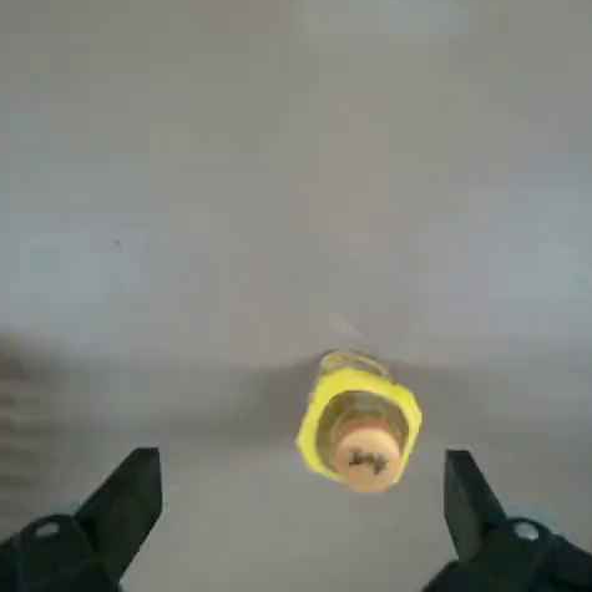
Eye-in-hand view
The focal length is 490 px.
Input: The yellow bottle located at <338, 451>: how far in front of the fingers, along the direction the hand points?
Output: roughly 0.107 meters
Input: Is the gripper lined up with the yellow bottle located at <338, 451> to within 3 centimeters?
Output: nope
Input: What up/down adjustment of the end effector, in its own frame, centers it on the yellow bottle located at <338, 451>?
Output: 0.047 meters down
